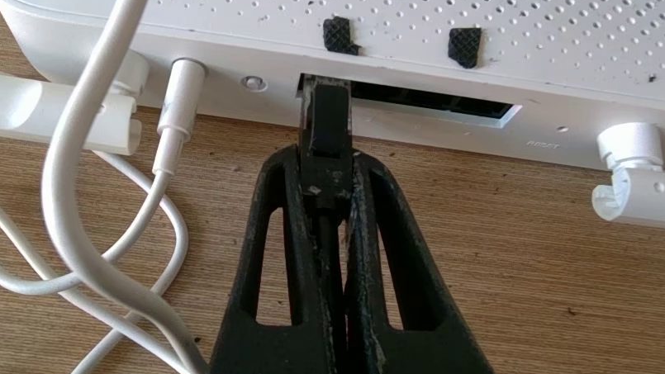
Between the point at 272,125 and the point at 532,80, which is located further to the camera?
the point at 272,125

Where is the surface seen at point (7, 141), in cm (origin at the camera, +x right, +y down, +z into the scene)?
(-9.0, -1.3, 14.0)

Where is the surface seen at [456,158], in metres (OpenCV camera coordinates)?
(0.036, -0.008, 0.162)

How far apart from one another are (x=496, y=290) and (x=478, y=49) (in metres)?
0.063

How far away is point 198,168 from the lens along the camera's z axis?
5.77 inches

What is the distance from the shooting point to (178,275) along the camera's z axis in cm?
13.4

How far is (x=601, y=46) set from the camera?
0.136m

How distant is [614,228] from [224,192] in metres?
0.111

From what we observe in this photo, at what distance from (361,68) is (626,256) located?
9.4 centimetres

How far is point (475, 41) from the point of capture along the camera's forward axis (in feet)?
0.421

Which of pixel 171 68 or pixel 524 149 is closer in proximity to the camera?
pixel 171 68

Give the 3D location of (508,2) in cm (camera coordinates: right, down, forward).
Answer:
(4.3, -4.5, 13.6)

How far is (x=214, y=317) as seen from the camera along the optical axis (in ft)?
0.432

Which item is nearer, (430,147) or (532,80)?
(532,80)

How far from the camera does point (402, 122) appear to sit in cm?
14.8

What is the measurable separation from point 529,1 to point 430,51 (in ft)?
0.099

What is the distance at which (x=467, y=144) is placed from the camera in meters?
0.158

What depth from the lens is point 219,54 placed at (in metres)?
0.123

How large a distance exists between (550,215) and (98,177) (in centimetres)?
12.7

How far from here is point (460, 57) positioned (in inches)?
4.96
